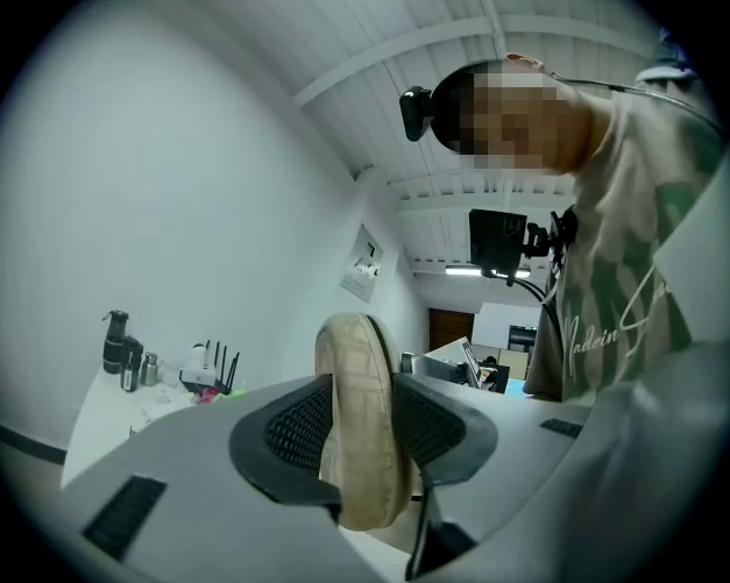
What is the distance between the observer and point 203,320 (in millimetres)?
730

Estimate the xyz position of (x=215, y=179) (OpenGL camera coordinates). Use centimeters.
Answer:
(-80.2, 60.4, -67.5)

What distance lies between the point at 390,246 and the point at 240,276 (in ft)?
4.965

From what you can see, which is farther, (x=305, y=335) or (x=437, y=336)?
(x=437, y=336)

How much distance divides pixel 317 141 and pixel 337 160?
0.264 meters

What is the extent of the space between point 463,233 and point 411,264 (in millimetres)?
1334

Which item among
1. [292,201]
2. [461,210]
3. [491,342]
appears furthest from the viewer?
[491,342]

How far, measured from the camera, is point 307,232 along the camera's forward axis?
1256 millimetres

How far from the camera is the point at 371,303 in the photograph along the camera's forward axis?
1.723 m

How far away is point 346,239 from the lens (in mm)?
1375

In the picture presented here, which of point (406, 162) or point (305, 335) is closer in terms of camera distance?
point (305, 335)

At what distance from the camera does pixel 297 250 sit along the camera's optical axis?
3.946 feet

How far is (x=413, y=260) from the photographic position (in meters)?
3.398

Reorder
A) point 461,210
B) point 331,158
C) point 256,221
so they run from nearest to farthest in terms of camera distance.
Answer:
point 256,221
point 331,158
point 461,210

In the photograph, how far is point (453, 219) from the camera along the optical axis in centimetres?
203.5

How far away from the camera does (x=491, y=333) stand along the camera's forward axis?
4585 mm

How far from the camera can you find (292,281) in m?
1.199

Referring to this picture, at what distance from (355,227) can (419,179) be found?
3.130 feet

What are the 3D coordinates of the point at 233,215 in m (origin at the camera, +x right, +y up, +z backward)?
(-0.739, 0.426, -0.803)

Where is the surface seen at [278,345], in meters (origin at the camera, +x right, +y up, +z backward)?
(-0.610, -0.382, -1.144)

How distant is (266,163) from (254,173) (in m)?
0.119

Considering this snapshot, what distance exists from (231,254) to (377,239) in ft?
4.168
